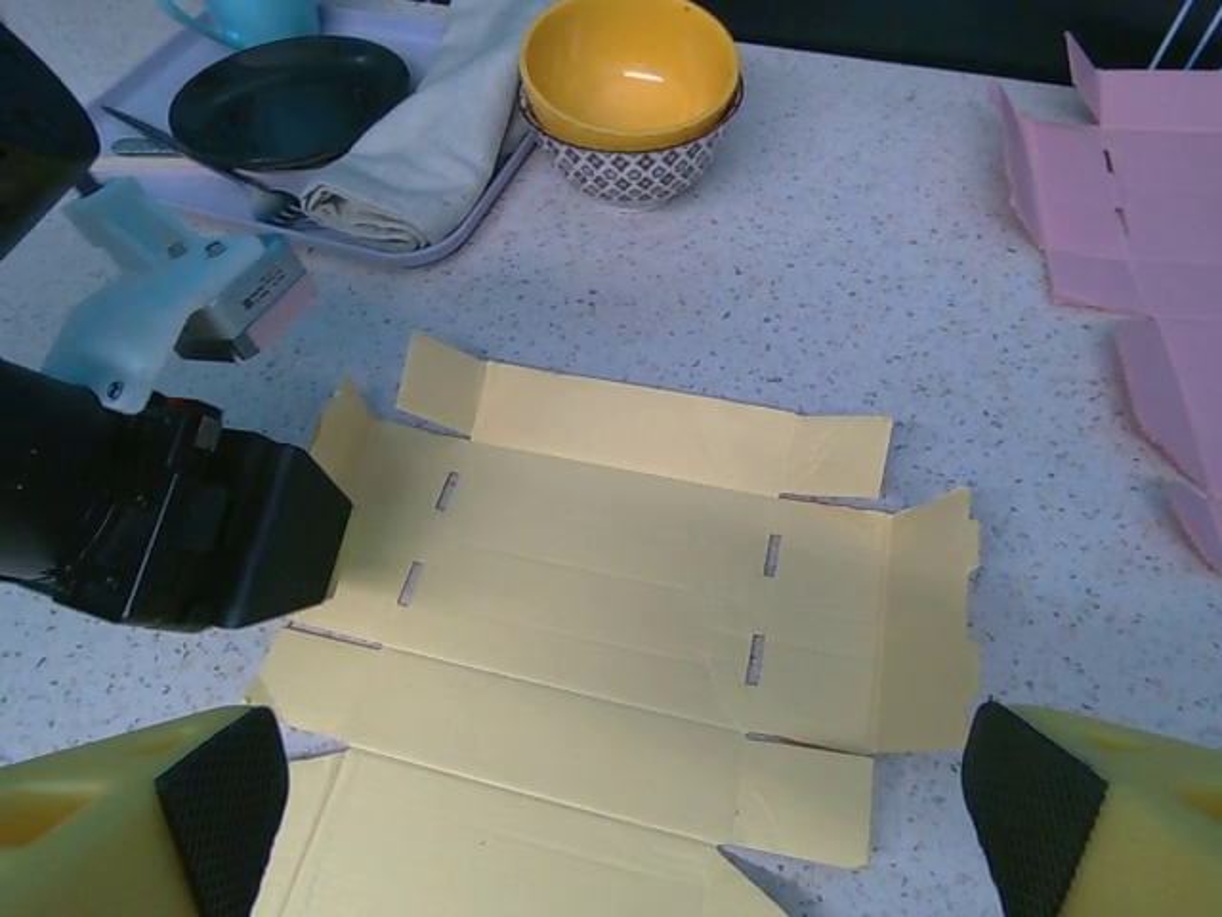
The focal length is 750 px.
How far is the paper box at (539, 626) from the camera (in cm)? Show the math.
Actual span ≈ 26.0 cm
Edges: (293, 626), (965, 626)
Span in pixels = 965 - 293 = 672 px
Depth = focal length × actual span / span in pixels = 750 × 26.0 / 672 = 29.0 cm
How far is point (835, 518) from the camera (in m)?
0.318
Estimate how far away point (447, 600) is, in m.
0.309
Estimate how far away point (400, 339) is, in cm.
38.8
